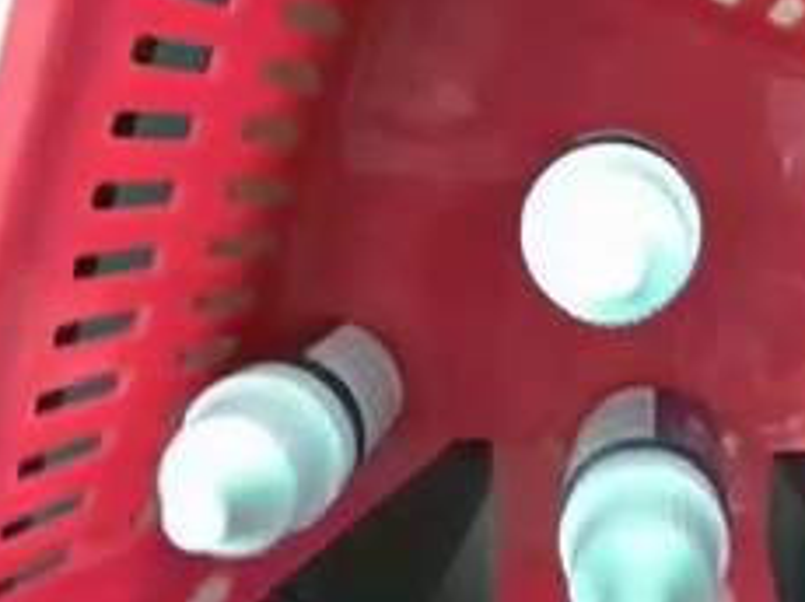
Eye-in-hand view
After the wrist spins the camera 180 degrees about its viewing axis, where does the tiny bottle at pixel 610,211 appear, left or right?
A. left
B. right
A. left
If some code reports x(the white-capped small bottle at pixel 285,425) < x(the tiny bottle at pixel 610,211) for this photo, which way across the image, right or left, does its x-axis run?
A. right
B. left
A. right
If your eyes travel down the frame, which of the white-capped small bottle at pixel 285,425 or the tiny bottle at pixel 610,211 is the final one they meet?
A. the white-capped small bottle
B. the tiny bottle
A. the white-capped small bottle
